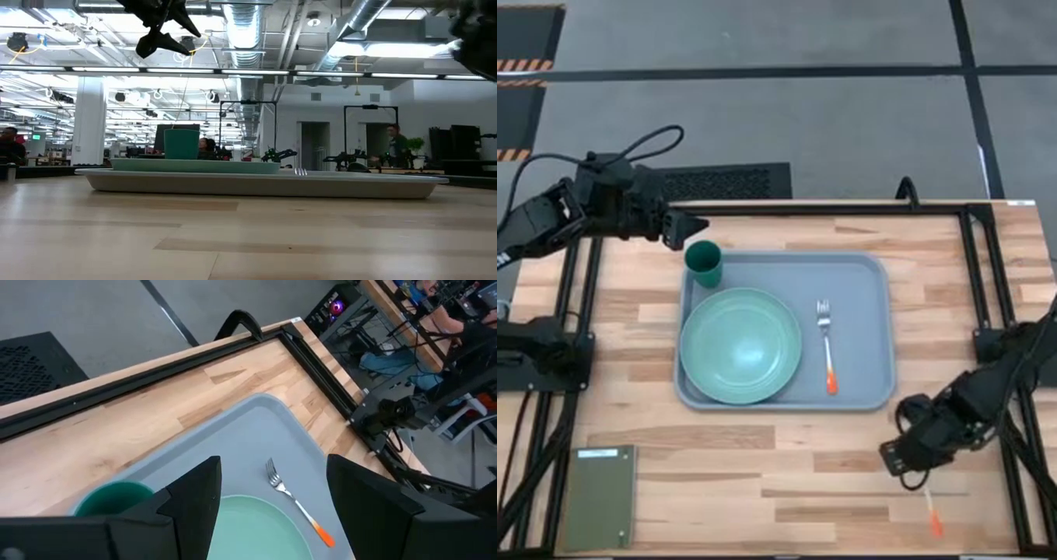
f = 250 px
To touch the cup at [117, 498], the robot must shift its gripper 5.9 inches to the left, 4.3 inches down and 4.8 inches forward.
